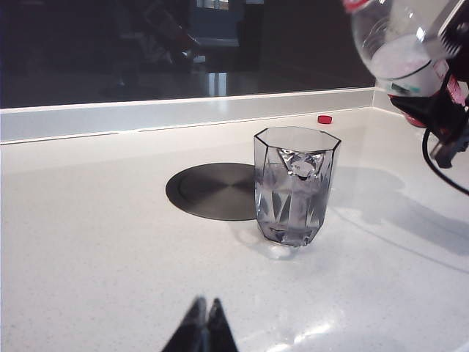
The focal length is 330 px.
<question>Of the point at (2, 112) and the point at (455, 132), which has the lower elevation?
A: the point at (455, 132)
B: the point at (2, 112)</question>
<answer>B: the point at (2, 112)</answer>
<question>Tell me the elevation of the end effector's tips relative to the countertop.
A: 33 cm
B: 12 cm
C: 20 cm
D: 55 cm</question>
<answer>B: 12 cm</answer>
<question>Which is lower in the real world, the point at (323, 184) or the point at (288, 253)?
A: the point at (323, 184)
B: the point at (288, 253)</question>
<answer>B: the point at (288, 253)</answer>
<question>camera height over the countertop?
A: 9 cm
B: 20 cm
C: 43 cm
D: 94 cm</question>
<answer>B: 20 cm</answer>
